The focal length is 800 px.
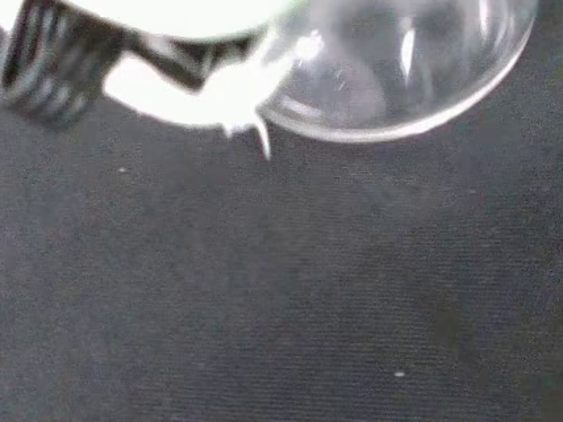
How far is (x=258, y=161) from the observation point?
0.166 metres

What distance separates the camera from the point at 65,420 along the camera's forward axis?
0.465ft

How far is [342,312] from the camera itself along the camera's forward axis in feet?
0.473

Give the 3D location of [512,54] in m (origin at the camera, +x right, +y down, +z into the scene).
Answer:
(0.048, -0.032, 0.169)

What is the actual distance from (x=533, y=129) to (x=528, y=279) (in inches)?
1.30

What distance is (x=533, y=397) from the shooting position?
130 millimetres

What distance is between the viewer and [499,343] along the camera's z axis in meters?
0.136

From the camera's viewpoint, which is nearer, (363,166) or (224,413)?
(224,413)

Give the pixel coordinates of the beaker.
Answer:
(413, 40)

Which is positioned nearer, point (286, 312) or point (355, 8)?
point (286, 312)

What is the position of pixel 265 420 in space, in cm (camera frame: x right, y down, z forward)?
(-0.3, 3.6, 13.5)

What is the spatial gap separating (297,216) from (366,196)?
0.014 meters

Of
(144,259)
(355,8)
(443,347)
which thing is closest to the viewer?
(443,347)

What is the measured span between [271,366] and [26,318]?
50mm

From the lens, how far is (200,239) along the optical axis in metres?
0.158

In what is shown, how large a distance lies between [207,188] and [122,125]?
1.10 inches

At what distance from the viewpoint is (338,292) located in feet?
0.480

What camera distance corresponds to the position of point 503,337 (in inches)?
5.36
